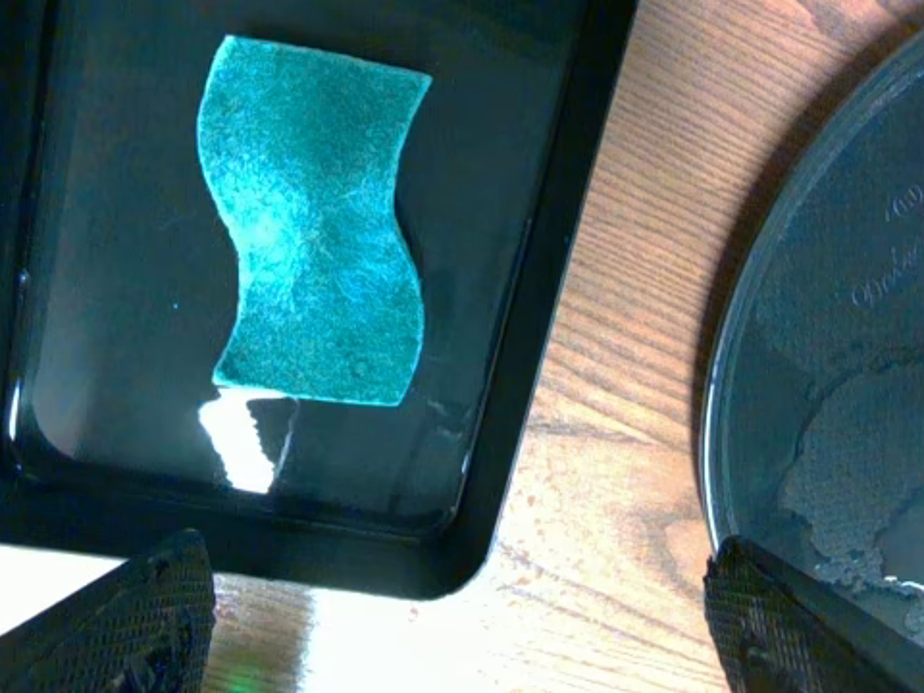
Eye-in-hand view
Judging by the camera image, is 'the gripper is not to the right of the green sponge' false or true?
false
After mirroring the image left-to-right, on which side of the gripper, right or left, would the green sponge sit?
right
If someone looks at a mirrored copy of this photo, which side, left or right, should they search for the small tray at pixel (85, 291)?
right
